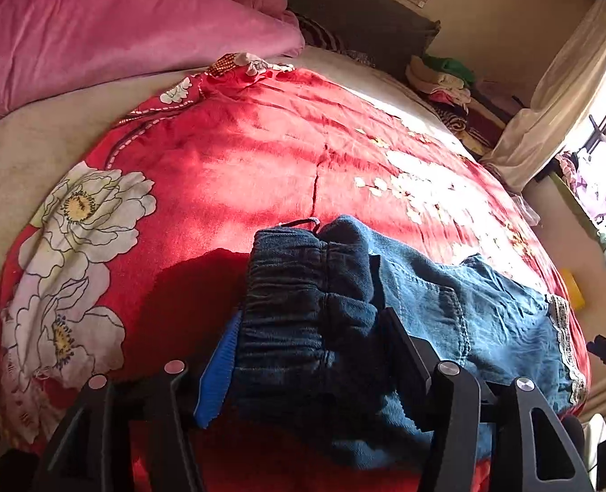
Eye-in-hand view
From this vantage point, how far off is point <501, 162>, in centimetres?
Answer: It's about 144.3 centimetres away.
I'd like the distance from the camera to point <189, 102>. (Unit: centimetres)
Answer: Roughly 29.5 centimetres from the viewpoint.
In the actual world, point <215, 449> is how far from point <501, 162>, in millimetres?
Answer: Estimated: 2027 millimetres.
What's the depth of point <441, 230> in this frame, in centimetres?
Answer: Depth: 32.1 centimetres.
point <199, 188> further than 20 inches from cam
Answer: no
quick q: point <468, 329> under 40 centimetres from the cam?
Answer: yes
